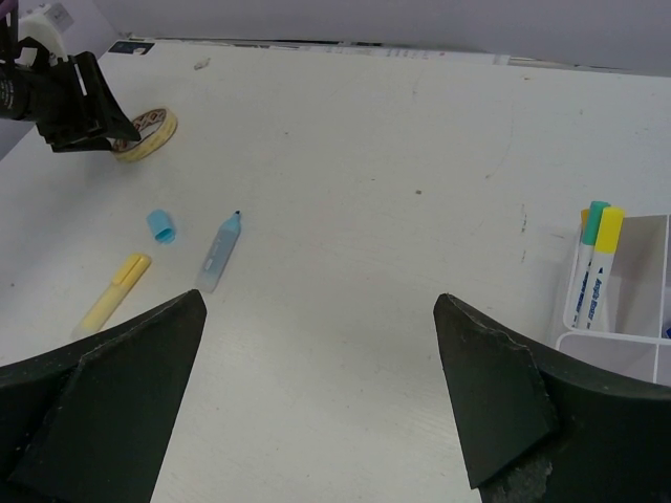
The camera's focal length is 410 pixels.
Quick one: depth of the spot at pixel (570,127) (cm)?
Roughly 43.9 centimeters
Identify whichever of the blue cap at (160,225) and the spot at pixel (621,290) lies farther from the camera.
The blue cap at (160,225)
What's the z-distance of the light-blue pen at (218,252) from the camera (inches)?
Roughly 18.0 inches
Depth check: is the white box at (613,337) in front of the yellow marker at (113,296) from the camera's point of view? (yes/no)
Yes
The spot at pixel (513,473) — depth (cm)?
Roughly 8.7 centimeters
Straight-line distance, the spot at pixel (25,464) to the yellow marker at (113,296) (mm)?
Roughly 447 millimeters
